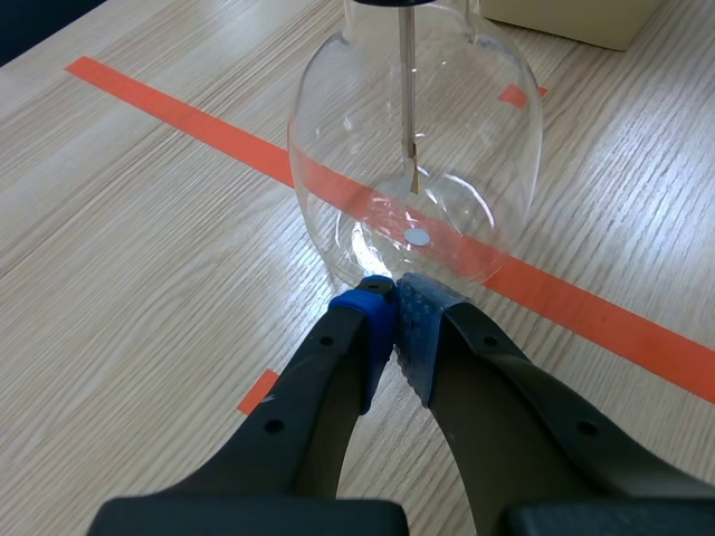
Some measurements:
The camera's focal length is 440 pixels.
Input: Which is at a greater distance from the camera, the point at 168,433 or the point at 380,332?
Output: the point at 168,433
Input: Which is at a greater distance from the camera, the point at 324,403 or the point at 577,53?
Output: the point at 577,53
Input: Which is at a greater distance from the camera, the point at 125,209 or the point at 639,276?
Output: the point at 125,209
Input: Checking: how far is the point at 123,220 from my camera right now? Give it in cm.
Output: 24.2 centimetres
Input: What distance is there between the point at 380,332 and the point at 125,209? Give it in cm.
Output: 19.8 centimetres
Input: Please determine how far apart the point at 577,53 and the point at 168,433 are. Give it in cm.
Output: 29.9 centimetres
